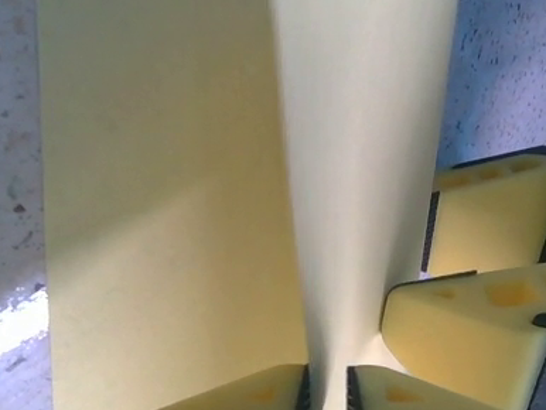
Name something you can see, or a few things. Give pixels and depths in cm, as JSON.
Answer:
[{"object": "paper", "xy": [350, 64], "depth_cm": 12.9}]

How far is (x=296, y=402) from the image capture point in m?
0.076

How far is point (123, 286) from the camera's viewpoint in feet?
0.374

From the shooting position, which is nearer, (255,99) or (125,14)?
(125,14)

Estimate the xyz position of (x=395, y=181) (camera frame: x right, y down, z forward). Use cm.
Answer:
(3.2, -0.6, 14.3)

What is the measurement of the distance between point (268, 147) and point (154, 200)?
32mm

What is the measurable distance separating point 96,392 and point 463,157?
6.44 inches

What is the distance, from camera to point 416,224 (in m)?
0.154

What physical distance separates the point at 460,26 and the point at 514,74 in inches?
2.53

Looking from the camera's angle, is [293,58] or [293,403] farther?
[293,58]

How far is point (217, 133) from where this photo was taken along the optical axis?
0.119 meters

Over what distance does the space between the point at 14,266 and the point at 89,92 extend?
3.2 cm

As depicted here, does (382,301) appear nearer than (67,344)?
No

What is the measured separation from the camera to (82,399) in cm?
11.6

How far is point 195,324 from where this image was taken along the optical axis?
13.3 cm

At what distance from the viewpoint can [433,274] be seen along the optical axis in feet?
0.599

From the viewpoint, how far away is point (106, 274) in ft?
0.361

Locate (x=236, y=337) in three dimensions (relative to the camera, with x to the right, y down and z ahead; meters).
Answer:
(-0.009, 0.034, 0.146)
